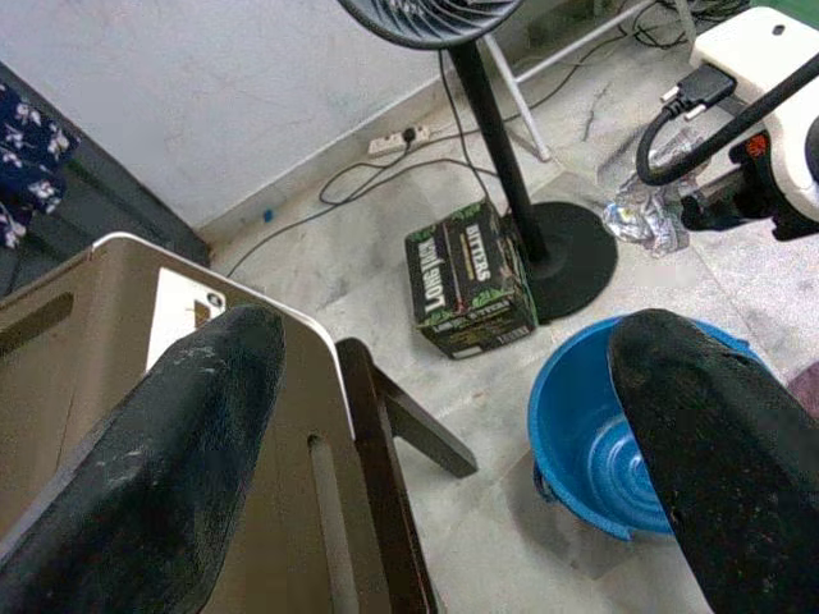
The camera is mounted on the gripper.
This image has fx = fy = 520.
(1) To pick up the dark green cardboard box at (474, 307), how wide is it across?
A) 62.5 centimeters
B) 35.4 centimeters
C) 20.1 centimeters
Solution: C)
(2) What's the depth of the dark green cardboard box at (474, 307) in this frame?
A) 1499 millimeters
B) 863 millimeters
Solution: B)
